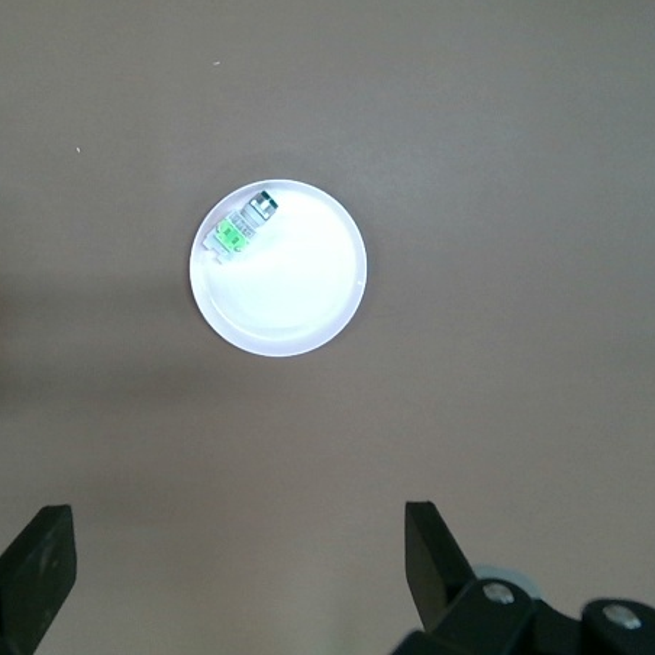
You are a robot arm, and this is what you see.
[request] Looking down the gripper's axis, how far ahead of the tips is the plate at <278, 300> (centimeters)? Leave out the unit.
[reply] 44.6
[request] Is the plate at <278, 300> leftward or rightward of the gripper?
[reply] right
